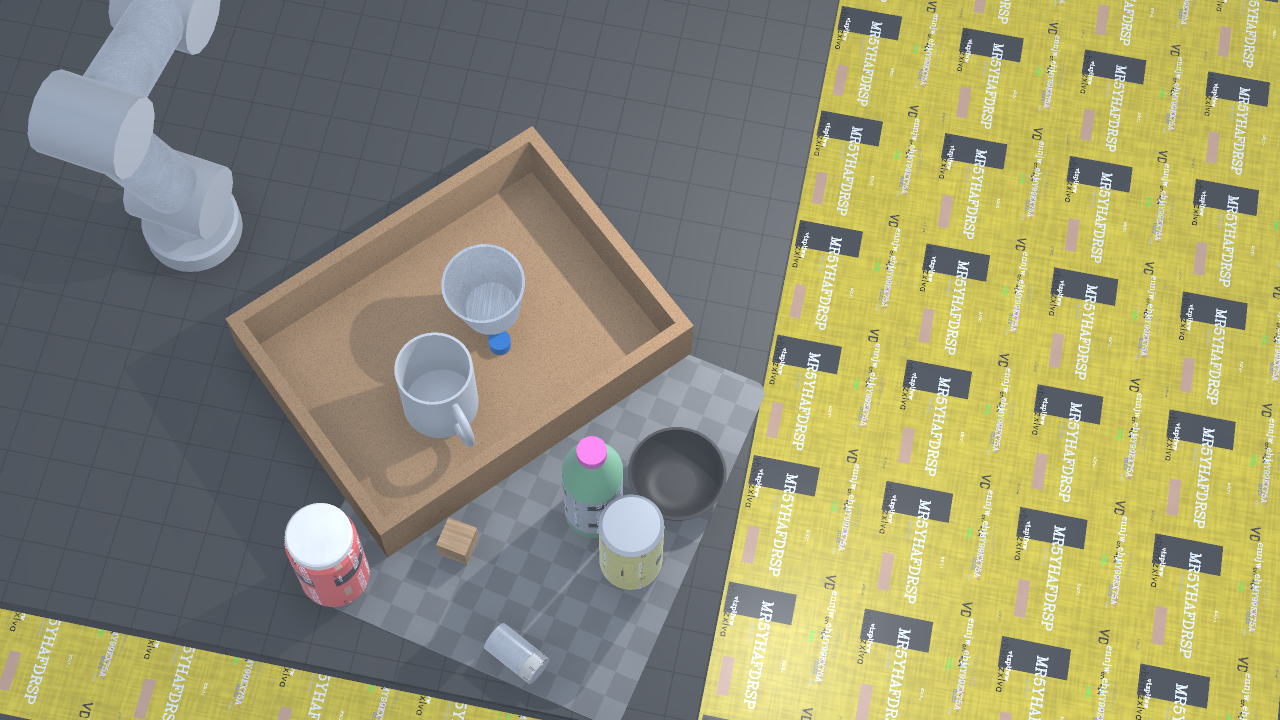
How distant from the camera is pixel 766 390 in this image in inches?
120.70

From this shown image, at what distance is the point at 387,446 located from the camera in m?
2.254

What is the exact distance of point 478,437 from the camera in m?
2.259

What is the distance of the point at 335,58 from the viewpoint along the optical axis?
2.446 meters

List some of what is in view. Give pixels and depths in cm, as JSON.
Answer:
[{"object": "bottle", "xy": [590, 483], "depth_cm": 208.8}, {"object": "cap", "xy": [499, 343], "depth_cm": 228.5}]

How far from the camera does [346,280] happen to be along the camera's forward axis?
7.574 feet

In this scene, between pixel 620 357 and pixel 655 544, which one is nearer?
pixel 655 544

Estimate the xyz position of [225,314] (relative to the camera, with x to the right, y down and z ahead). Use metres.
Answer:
(-0.459, -0.050, 2.317)

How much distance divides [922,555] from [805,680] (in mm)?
250

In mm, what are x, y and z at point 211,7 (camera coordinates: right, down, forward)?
(-458, -377, 2238)

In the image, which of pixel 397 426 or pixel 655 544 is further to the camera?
pixel 397 426

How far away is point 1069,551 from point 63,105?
161.7 cm

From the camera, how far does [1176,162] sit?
321.9 centimetres

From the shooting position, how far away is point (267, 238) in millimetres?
2354

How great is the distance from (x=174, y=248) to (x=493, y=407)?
39.7cm

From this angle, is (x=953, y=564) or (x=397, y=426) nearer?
(x=397, y=426)

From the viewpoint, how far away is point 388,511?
222.5 cm

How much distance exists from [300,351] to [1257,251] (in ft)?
5.163
